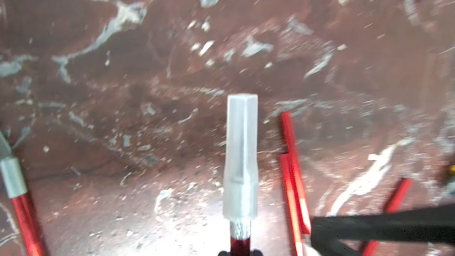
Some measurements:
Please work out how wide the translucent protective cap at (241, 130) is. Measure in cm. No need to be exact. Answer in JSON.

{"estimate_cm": 1}

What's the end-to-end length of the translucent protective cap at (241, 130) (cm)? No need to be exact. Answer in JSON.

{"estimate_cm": 4}

